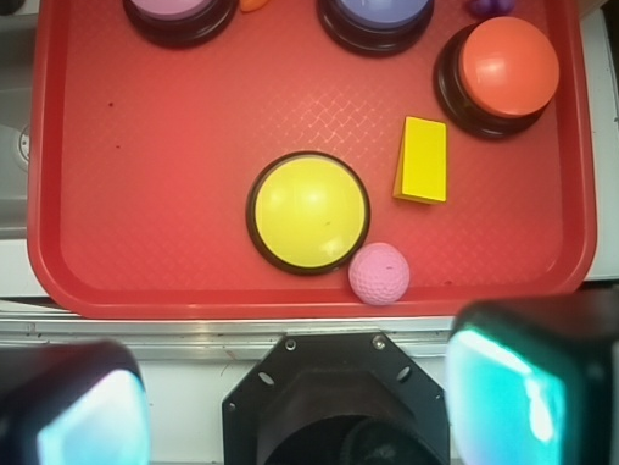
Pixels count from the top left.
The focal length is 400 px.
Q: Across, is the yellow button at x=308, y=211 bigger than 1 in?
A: yes
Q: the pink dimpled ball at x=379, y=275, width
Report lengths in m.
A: The pink dimpled ball at x=379, y=275 has a width of 0.040 m.
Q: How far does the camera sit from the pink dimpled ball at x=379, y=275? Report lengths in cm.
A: The estimated depth of the pink dimpled ball at x=379, y=275 from the camera is 25.7 cm.
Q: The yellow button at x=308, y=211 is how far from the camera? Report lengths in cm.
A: Measured from the camera, the yellow button at x=308, y=211 is 25.7 cm away.
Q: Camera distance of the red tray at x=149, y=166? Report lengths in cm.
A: The depth of the red tray at x=149, y=166 is 28.9 cm.
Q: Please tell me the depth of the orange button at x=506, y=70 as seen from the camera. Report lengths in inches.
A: Seen from the camera, the orange button at x=506, y=70 lies at a depth of 10.2 in.
